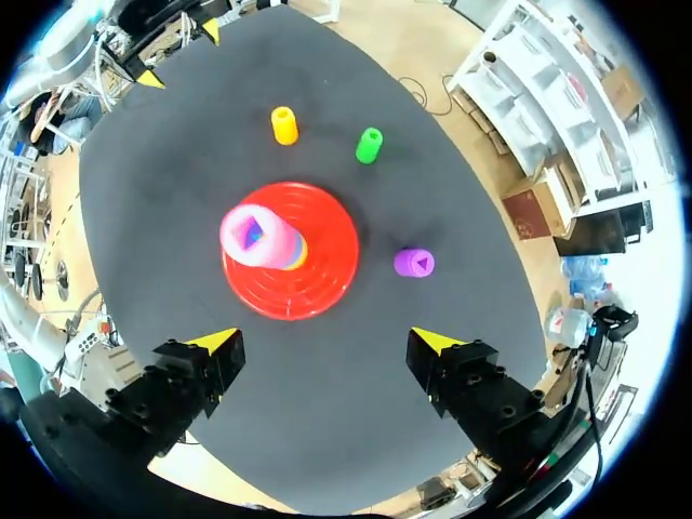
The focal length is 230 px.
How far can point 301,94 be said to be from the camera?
0.30 metres

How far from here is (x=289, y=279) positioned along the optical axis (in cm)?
25.9

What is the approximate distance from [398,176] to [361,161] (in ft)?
0.18

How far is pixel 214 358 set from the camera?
7.5 centimetres

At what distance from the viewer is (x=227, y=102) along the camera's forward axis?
0.29m

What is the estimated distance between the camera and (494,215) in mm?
304

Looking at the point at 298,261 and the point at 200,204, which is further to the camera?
the point at 200,204

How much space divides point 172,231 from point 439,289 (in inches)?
15.64

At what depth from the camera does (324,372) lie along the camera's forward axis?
0.28 metres

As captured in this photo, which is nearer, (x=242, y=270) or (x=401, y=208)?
(x=242, y=270)

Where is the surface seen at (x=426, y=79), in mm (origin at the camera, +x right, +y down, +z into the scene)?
(625, -1161, 1109)

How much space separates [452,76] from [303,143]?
167.9cm

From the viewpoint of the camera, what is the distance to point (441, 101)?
3.631 feet

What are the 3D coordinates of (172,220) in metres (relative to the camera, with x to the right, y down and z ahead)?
(-0.241, -0.049, 0.279)

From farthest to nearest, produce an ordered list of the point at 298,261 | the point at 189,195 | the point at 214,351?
the point at 189,195 → the point at 298,261 → the point at 214,351

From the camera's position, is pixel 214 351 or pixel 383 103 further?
pixel 383 103

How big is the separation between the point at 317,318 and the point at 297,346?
4.8 centimetres

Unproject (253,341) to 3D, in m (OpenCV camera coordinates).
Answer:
(-0.108, 0.120, 0.280)

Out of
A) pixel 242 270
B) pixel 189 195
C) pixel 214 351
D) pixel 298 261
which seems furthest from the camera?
pixel 189 195

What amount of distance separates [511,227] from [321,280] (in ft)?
4.61

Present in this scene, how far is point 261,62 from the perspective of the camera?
295 millimetres

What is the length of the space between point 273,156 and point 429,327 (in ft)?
1.07

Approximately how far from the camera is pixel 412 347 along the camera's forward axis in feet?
0.33
